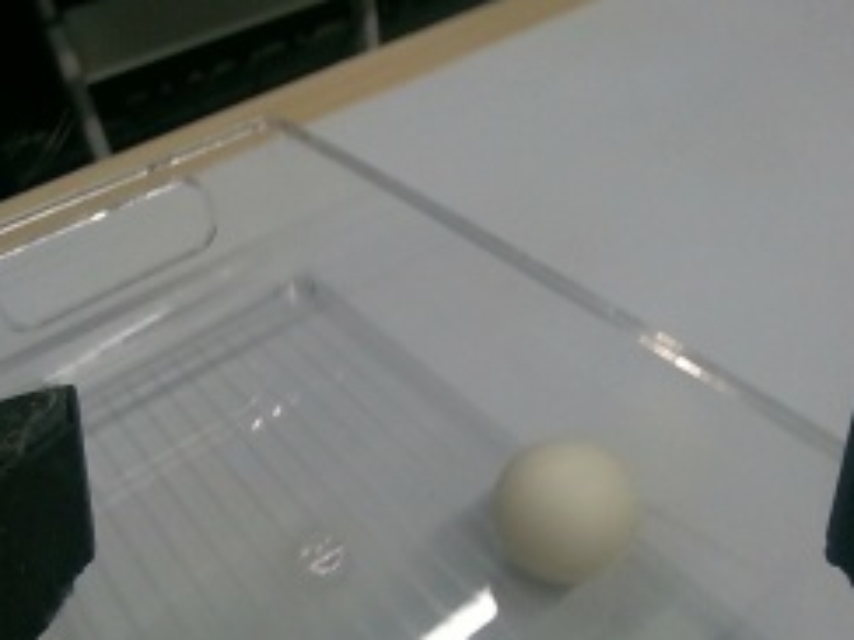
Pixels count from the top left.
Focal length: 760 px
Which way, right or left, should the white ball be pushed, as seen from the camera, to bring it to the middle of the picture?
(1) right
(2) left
(2) left

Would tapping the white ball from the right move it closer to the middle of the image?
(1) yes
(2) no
(1) yes

